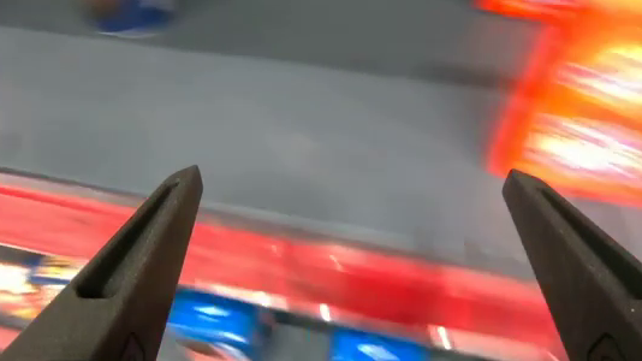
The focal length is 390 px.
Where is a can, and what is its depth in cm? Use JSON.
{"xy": [128, 1], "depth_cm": 30.9}
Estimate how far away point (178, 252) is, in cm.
10.3
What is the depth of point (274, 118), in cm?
26.1
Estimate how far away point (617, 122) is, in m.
0.195
